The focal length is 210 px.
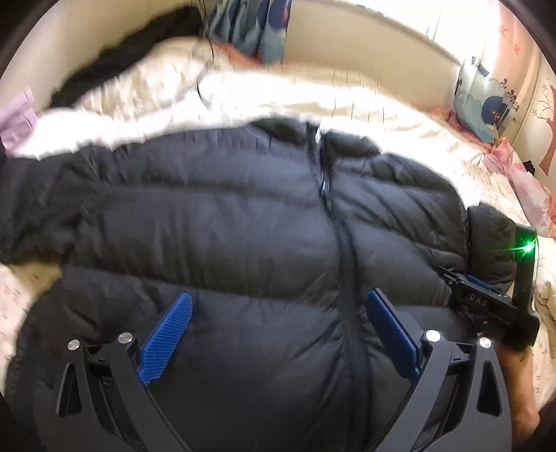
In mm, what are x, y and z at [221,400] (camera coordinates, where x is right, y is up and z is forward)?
(-31, -90, 87)

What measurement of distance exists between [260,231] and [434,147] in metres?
0.685

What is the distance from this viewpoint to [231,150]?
0.240 metres

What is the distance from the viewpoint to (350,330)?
0.138m

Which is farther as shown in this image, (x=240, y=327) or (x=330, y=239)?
(x=330, y=239)

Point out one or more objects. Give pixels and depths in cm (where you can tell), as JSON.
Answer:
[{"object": "floral sheet", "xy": [500, 181]}, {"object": "dark garment", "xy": [121, 58]}, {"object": "cream quilt", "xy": [312, 101], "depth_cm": 50.2}, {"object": "blue patterned pillow", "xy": [487, 104]}, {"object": "black puffer jacket", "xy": [226, 222], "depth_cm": 16.2}]

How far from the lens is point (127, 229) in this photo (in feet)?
0.441

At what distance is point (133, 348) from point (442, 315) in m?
0.228

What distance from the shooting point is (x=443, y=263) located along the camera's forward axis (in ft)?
0.689

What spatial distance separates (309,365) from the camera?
11.1cm

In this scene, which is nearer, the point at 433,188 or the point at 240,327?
the point at 240,327

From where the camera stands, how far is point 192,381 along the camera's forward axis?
9.0cm

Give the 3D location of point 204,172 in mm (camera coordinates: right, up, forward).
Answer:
(-75, 62, 201)

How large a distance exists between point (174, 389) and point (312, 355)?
8.6 cm

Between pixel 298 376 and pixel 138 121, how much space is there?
21.46 inches

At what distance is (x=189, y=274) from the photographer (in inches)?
5.20

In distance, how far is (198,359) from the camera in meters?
0.100

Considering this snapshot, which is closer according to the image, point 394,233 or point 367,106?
point 394,233
